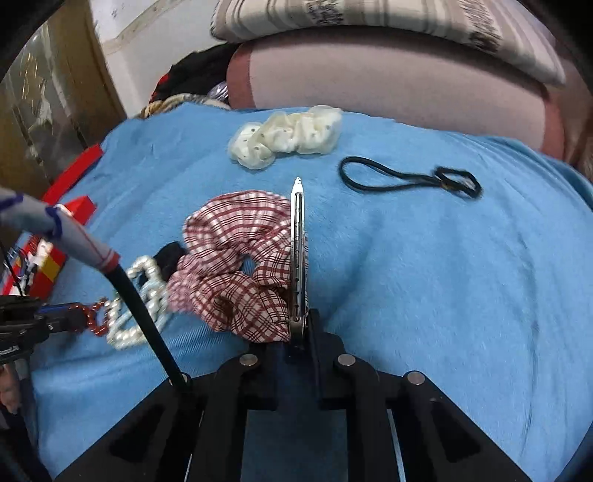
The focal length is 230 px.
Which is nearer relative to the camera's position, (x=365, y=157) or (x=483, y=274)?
(x=483, y=274)

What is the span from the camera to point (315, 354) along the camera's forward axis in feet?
0.273

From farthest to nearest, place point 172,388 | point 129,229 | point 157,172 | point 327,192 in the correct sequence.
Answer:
point 157,172, point 129,229, point 327,192, point 172,388

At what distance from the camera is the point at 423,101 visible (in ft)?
0.915

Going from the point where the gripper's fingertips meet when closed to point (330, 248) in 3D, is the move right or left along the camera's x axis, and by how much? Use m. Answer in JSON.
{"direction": "right", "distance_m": 0.023}

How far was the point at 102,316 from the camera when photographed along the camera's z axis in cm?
14.0

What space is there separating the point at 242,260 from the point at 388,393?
9.8cm

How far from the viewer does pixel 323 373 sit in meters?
0.073

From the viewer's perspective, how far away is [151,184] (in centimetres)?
25.1

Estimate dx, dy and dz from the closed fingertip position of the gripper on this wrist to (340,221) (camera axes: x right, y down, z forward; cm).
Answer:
(3.2, -6.1, 3.0)

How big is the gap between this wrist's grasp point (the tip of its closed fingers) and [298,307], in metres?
0.028

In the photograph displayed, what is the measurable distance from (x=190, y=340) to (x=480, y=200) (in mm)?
263

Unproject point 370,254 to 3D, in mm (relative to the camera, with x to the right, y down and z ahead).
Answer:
(50, -1, 140)

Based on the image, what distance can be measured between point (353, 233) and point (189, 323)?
0.400 ft

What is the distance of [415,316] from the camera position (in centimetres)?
11.2

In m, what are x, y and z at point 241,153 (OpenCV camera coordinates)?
(-0.055, -0.110, 0.224)

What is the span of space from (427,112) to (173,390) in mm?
468

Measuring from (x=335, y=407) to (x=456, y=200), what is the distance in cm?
19.0

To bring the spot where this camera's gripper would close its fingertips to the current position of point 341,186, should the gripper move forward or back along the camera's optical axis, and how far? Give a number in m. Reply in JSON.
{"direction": "forward", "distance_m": 0.052}

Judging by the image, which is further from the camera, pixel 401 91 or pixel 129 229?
pixel 401 91

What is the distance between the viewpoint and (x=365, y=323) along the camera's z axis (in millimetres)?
115

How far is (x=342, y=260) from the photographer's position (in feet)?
0.462

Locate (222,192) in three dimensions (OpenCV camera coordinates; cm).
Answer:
(-6.9, -6.1, 20.8)

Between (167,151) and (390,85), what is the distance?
0.399 metres

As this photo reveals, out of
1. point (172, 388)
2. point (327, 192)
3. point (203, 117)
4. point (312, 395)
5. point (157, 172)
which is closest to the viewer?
point (172, 388)

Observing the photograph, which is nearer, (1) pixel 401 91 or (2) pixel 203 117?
(1) pixel 401 91

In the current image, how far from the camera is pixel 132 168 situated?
30.6 centimetres
